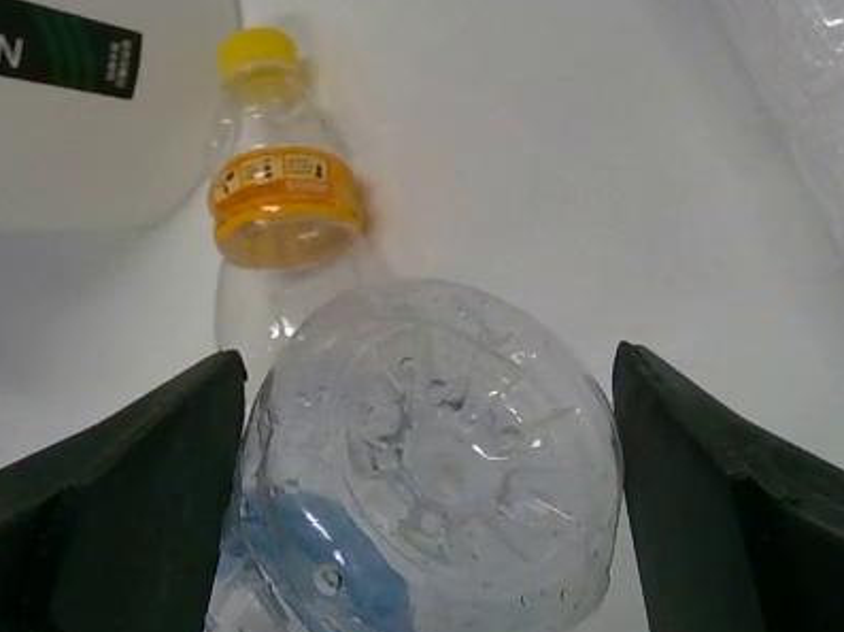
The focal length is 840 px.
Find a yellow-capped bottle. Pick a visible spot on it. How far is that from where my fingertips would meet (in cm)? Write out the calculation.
Where the fingertips would meet: at (429, 371), depth ≈ 14.9 cm
Yellow-capped bottle: at (281, 186), depth ≈ 29.6 cm
Forward = object depth - fingertip depth = 29.6 - 14.9 = 14.7 cm
Right of the fingertips ≈ -5.7 cm
Down from the fingertips ≈ -4.6 cm
Straight-line distance = √(forward² + right² + down²) = √(14.7² + (-5.7)² + (-4.6)²) = 16.4 cm
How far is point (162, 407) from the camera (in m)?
0.113
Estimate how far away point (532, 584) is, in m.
0.141
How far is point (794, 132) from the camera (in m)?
0.228
